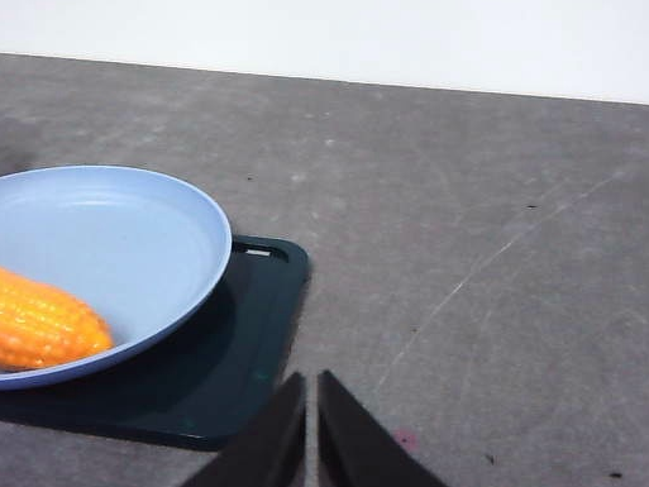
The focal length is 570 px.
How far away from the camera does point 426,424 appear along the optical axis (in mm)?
266

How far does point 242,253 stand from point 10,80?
0.454 m

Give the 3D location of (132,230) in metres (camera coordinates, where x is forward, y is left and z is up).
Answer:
(0.382, 0.130, 0.009)

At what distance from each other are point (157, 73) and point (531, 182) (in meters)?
0.457

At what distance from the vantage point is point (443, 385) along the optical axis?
0.288 meters

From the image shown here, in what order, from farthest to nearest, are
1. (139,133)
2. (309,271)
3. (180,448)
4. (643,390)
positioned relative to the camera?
(139,133)
(309,271)
(643,390)
(180,448)

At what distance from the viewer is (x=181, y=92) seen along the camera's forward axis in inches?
25.36

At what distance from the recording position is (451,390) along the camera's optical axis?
28.5 cm

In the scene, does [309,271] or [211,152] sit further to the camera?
[211,152]

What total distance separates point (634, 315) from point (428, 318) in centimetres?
12.4

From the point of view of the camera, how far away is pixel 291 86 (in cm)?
68.0

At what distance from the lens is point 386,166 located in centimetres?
50.5

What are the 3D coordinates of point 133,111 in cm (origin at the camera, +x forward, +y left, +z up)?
(58.7, 19.7, 13.6)

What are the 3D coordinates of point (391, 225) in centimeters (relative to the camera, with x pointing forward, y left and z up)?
(41.9, -4.9, 1.3)

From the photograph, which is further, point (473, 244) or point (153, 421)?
point (473, 244)

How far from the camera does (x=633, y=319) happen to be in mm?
342

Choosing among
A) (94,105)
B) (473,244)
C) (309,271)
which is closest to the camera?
(309,271)

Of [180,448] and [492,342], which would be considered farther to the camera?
[492,342]

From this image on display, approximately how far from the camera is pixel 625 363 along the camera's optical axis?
30.9 cm

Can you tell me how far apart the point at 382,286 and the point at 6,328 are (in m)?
0.207

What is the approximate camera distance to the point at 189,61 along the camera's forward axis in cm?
70.6

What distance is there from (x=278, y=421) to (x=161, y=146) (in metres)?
0.462

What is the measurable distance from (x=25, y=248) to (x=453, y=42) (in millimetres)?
509
